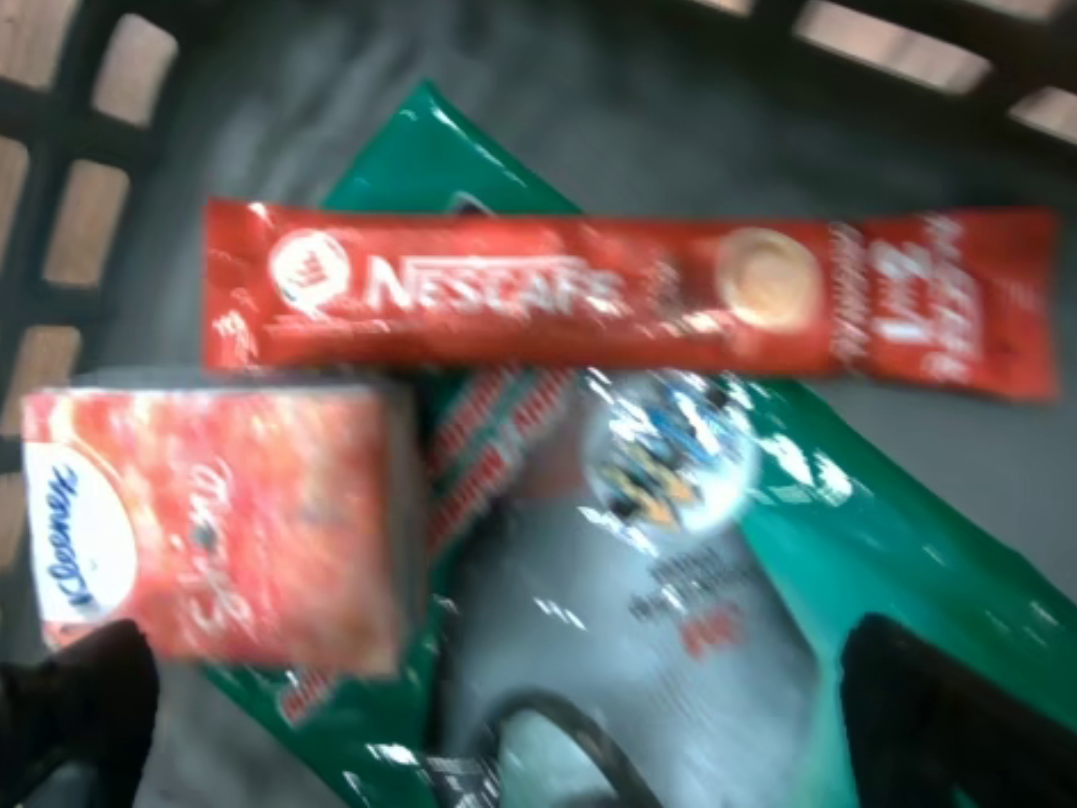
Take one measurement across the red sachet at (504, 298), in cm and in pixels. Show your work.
True size ≈ 15.9 cm
Endpoints: (206, 296), (1045, 303)
Size in pixels = √((1045 − 206)² + (303 − 296)²) = 839 px
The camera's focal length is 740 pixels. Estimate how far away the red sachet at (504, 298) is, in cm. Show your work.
Distance from the camera = focal length × true size / size in pixels = 740 × 15.9 / 839 = 14.0 cm
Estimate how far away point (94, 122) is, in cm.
14.7
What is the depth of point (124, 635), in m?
0.09
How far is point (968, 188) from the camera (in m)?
0.14
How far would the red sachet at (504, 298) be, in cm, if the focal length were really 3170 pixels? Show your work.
Distance from the camera = focal length × true size / size in pixels = 3170 × 15.9 / 839 = 60.1 cm
